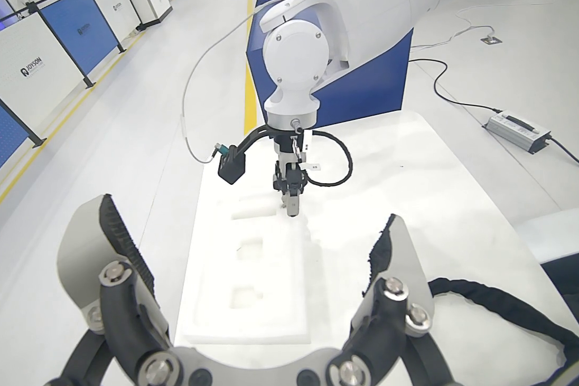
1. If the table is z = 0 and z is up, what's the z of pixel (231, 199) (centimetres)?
It's 3.2 centimeters up.
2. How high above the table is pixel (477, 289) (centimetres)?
Its height is 2.2 centimeters.
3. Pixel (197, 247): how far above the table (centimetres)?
It's 3.4 centimeters up.
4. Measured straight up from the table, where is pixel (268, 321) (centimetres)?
It's 3.7 centimeters up.
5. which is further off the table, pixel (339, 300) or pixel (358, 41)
It's pixel (358, 41).
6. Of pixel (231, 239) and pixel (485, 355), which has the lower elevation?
Pixel (485, 355) is lower.
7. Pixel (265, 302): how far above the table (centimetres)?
It's 3.5 centimeters up.
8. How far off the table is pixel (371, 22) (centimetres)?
Its height is 32.1 centimeters.
